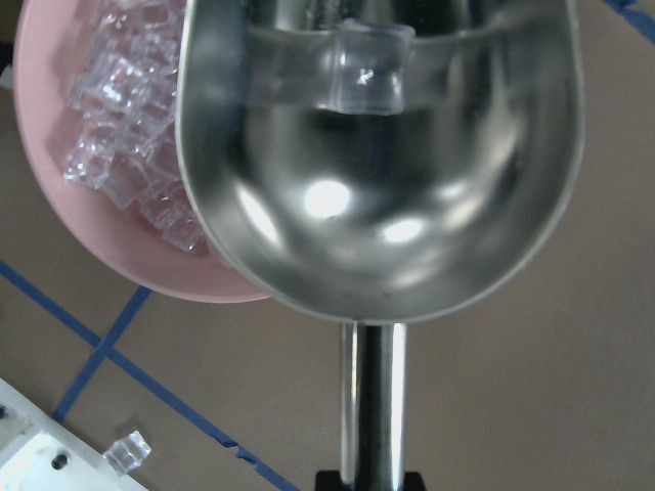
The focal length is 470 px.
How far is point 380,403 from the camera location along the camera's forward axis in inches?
4.29

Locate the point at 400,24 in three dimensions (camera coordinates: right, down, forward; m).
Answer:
(0.020, -0.062, 0.134)

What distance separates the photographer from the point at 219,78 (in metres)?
0.129

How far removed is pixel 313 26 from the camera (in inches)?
5.23

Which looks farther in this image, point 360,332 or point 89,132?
point 89,132

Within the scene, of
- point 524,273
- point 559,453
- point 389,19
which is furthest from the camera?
point 559,453

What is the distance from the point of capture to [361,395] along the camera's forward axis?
110 millimetres

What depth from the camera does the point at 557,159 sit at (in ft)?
0.410

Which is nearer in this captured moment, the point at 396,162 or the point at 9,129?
the point at 396,162

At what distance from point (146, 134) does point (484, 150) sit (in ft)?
0.641

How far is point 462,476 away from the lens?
34.9cm

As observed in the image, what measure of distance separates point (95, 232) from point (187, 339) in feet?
0.428

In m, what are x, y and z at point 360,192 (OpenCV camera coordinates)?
(0.009, -0.014, 0.133)

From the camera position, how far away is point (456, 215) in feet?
0.427

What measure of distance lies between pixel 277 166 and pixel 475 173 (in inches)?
2.17

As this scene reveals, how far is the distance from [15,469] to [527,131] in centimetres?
44.1

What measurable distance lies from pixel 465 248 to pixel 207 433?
309 mm

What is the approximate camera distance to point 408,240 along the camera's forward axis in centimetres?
12.8

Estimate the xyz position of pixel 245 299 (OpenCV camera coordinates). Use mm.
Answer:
(-43, 28, 242)

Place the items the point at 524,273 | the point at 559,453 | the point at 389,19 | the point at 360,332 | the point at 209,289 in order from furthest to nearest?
the point at 559,453 > the point at 524,273 > the point at 209,289 > the point at 389,19 > the point at 360,332

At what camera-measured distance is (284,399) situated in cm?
35.3

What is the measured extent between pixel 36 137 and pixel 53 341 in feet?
0.629

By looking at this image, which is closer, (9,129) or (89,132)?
(89,132)
